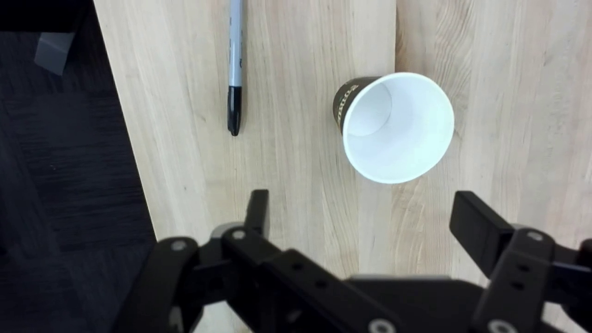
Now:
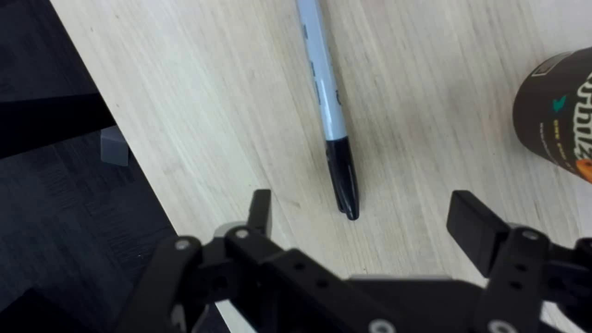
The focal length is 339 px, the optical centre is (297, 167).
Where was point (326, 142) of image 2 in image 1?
[229, 86]
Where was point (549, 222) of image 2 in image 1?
[341, 167]
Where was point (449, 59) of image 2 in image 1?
[306, 62]
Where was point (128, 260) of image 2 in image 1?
[39, 168]
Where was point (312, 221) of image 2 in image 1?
[210, 132]
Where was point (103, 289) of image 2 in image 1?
[4, 190]
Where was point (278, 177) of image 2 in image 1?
[196, 99]
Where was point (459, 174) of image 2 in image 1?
[299, 127]
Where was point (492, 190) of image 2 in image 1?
[315, 141]
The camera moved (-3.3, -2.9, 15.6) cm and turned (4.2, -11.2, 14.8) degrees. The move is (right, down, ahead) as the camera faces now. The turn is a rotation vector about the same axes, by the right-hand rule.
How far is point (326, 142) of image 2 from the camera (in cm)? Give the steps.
Match in image 1: (229, 86)
Lens distortion: small
Without the rotation = (229, 86) rotated by (-4.2, 11.2, -14.8) degrees = (281, 124)
Parallax in x = 281 - 326 = -45 px
Pixels from centre = 281 - 297 = -16 px
Depth = (focal length * move right - pixels from centre * move ahead) / parallax = (339 * (-3.3) - (-16) * 15.6) / (-45) = (-1118.7 - (-249.6)) / (-45) = -869.1 / (-45) = 19.3 cm
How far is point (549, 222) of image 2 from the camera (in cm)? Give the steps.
Match in image 1: (341, 167)
Lens distortion: small
Without the rotation = (341, 167) rotated by (-4.2, 11.2, -14.8) degrees = (412, 172)
Parallax in x = 412 - 549 = -137 px
Pixels from centre = 412 - 297 = 115 px
Depth = (focal length * move right - pixels from centre * move ahead) / parallax = (339 * (-3.3) - 115 * 15.6) / (-137) = (-1118.7 - 1794) / (-137) = -2912.7 / (-137) = 21.3 cm
